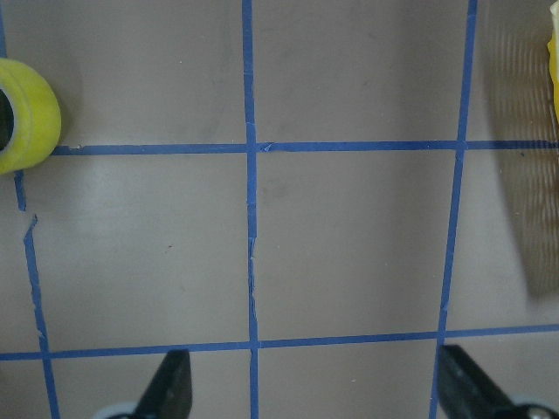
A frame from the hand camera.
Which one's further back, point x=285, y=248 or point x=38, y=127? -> Point x=285, y=248.
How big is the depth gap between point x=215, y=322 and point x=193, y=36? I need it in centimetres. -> 7.7 centimeters.
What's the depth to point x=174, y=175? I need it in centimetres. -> 44.3 centimeters.
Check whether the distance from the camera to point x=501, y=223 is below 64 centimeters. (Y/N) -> Y.
